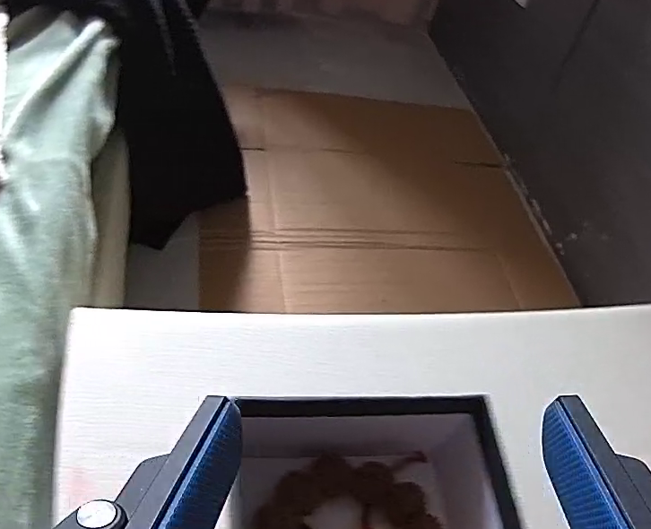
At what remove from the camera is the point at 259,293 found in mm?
851

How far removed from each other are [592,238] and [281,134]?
0.655 meters

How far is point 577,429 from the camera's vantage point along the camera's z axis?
95mm

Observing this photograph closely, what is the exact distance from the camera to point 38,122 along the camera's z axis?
359 mm

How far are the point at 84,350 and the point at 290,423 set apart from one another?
0.375 ft

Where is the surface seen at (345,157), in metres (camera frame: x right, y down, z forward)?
(0.040, -0.219, 1.116)

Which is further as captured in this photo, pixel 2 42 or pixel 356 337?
pixel 2 42

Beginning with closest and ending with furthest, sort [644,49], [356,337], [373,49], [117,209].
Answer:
[356,337] < [117,209] < [644,49] < [373,49]

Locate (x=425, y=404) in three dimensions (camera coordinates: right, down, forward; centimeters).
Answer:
(3.9, 5.5, 21.0)

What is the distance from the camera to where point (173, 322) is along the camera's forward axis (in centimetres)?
27.1

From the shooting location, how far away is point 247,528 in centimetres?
19.1

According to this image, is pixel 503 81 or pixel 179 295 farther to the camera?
pixel 503 81

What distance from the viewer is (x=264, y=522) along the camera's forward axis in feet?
0.645

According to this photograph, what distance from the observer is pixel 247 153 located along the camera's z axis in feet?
3.496

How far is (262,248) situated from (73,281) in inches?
23.40

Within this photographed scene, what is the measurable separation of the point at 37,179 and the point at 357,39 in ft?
4.374

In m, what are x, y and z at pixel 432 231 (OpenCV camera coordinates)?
(0.199, -0.061, 1.017)

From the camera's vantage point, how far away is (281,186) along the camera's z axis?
1.022 metres

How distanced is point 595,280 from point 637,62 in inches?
16.03

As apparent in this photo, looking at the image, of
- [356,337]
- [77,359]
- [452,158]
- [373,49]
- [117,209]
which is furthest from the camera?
[373,49]

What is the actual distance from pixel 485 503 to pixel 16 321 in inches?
9.47

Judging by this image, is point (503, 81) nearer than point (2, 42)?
No

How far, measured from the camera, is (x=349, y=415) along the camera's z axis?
0.207 m
